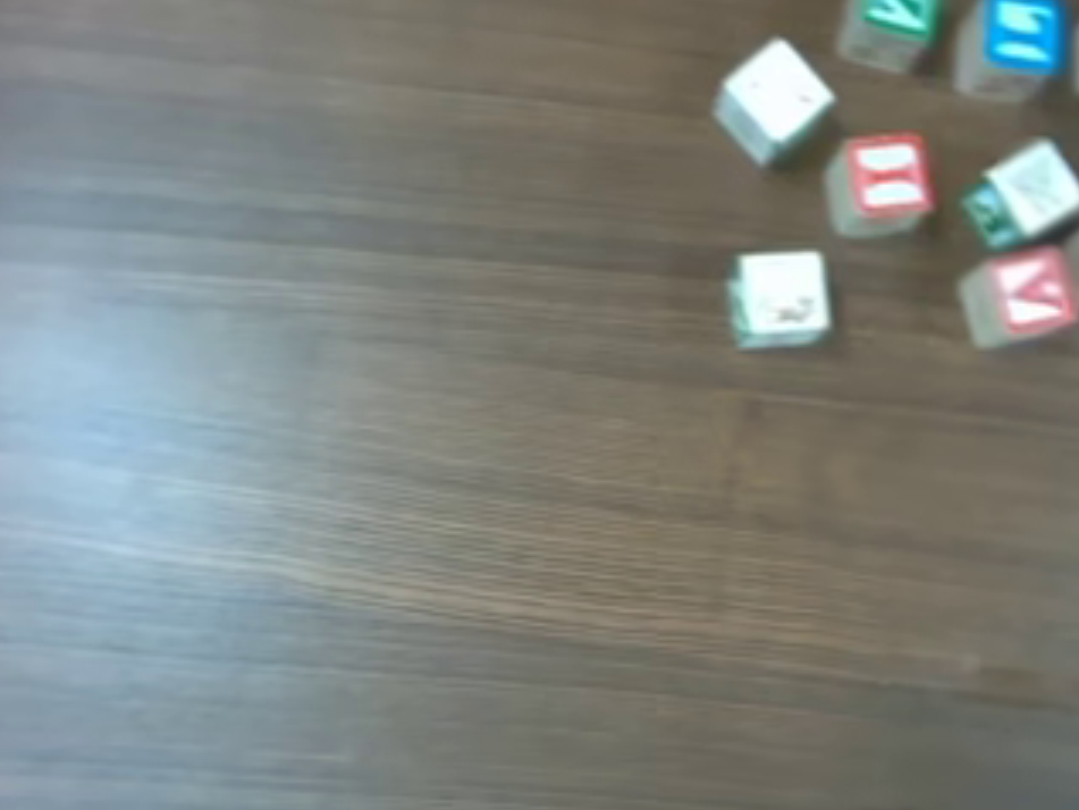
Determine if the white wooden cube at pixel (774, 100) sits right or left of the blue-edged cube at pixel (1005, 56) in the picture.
Left.
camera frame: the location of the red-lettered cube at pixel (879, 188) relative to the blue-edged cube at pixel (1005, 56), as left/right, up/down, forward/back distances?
52 mm left, then 56 mm down, then 12 mm back.
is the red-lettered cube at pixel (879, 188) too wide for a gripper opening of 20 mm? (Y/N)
Y.
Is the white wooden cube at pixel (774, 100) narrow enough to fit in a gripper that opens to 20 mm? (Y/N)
N.
